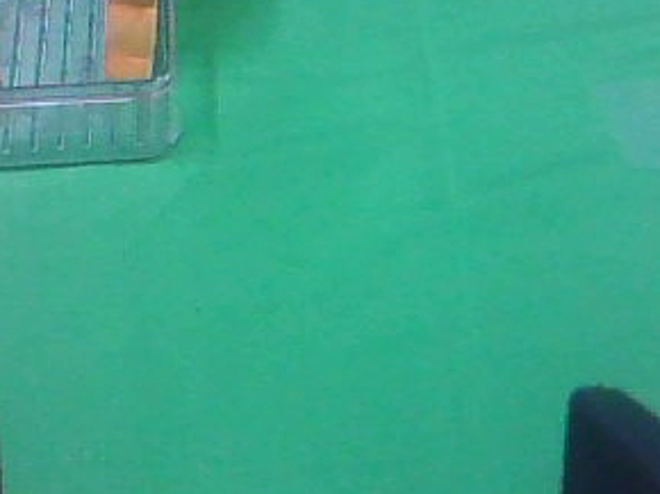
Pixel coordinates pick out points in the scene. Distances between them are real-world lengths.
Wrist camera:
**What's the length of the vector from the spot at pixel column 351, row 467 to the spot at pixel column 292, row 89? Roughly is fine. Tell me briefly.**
Looks like 17 cm.

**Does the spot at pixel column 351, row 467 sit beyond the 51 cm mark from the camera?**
no

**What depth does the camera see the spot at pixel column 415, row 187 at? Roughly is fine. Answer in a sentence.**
I'd estimate 45 cm.

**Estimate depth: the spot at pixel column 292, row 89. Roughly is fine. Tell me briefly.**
48 cm from the camera.

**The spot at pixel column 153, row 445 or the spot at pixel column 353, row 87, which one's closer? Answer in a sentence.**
The closer one is the spot at pixel column 153, row 445.

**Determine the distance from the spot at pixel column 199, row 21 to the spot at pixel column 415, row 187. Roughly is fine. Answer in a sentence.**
I'd say 13 cm.

